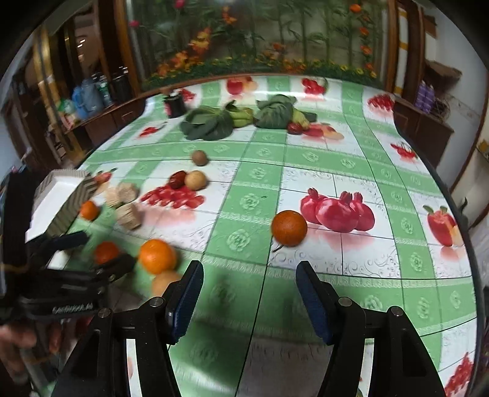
Left/right direction to push the orange near (289, 226) to the brown fruit near (177, 180): left.
With respect to the orange near (289, 226), the tan round fruit near (160, 283) is positioned to the left in the frame.
the brown fruit near (177, 180) is the destination; in depth from the camera, the tan round fruit near (160, 283) goes farther
